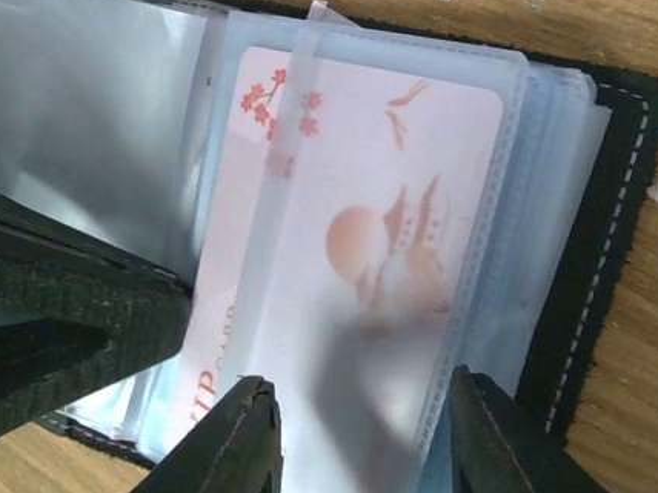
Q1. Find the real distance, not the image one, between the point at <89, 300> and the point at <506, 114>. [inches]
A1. 3.1in

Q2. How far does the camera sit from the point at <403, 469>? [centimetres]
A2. 10.0cm

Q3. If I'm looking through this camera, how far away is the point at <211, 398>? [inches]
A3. 4.8in

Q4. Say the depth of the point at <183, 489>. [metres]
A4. 0.064m

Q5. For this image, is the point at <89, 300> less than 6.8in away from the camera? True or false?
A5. true

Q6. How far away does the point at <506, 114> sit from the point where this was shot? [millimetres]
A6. 87mm

